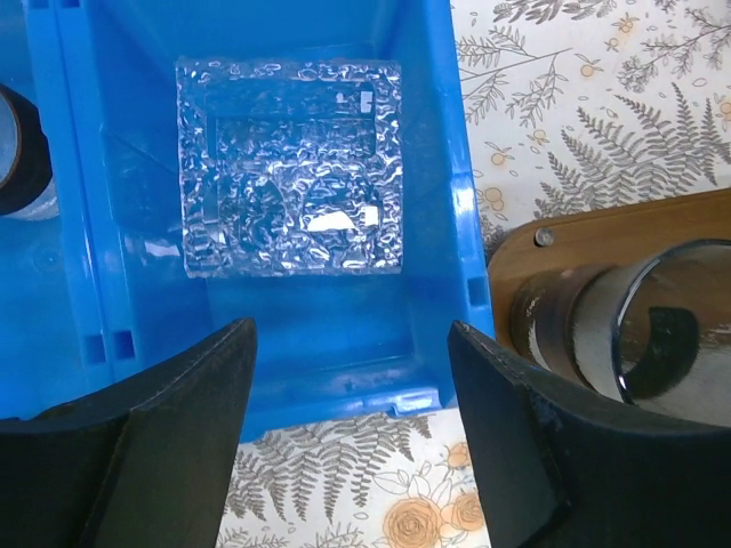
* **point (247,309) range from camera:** 28.3 cm.
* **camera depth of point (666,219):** 28.0 cm.
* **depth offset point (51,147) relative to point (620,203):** -13.9 cm.
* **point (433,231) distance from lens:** 21.2 cm.
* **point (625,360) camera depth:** 23.2 cm.
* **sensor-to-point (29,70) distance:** 25.7 cm.
